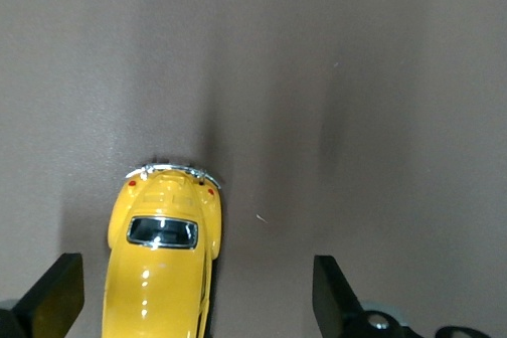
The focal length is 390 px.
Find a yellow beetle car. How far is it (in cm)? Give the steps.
Position in the image: (164, 232)
Endpoints: (110, 256), (211, 265)
Apparent size = sqrt((211 - 110)^2 + (265 - 256)^2) = 101 px
Physical size ≈ 4.0 cm
Distance from the camera = focal length * physical size / apparent size = 390 * 4.0 / 101 = 15.4 cm
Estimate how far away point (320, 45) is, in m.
0.18
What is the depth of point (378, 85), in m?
0.19
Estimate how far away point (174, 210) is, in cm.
14.8
